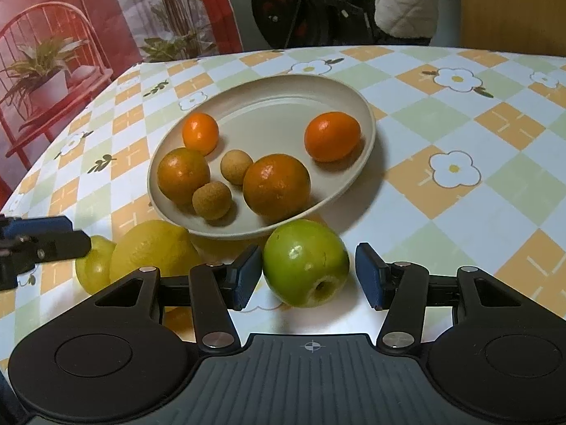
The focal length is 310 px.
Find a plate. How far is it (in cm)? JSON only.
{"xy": [282, 97], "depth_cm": 30.9}
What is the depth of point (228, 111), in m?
0.311
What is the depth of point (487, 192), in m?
0.196
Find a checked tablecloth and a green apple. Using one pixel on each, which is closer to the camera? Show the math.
Checked tablecloth: at (508, 122), depth ≈ 24.1 cm
Green apple: at (305, 267), depth ≈ 12.6 cm
Comparison: 12.6 < 24.1
Closer: green apple
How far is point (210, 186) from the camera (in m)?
0.213
